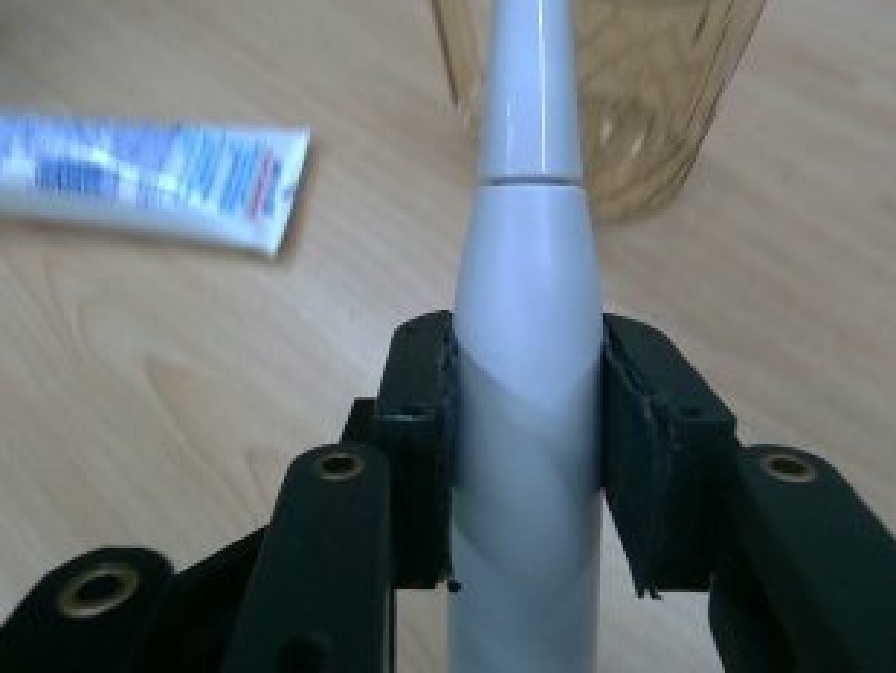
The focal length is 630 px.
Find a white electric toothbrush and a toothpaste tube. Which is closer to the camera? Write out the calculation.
White electric toothbrush: at (526, 317), depth ≈ 9.1 cm
Toothpaste tube: at (181, 181), depth ≈ 24.1 cm
Depths: 9.1 < 24.1
Closer to the camera: white electric toothbrush
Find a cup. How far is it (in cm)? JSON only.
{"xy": [662, 27], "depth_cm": 16.1}
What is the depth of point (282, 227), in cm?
24.7
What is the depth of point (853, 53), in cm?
27.7
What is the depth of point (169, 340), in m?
0.237
